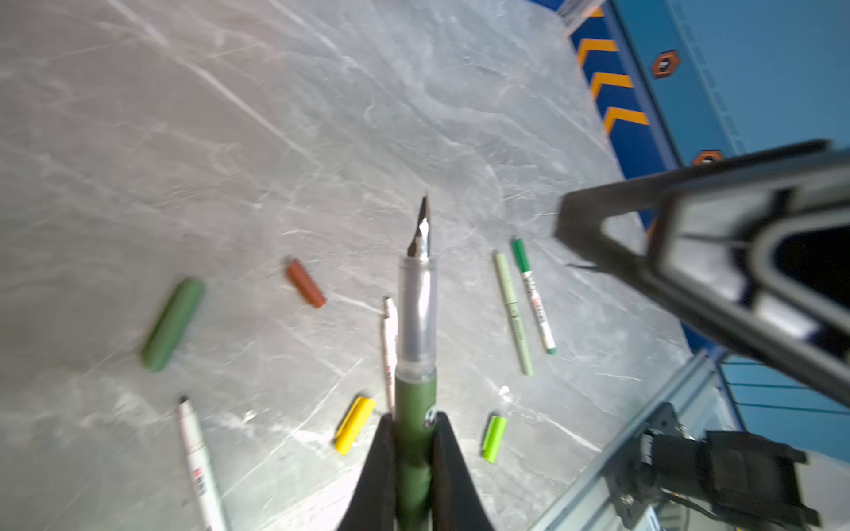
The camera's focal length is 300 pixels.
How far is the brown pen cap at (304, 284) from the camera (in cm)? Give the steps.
True size ≈ 4.1 cm
Opposite edges: (290, 264), (320, 306)
Apparent size = √((320 - 290)² + (306 - 264)²) = 52 px
Depth = focal length · true size / apparent size = 300 · 4.1 / 52 = 23.7 cm
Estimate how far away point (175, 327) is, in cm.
19.9
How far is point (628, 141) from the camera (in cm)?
63.7
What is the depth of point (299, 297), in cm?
24.9
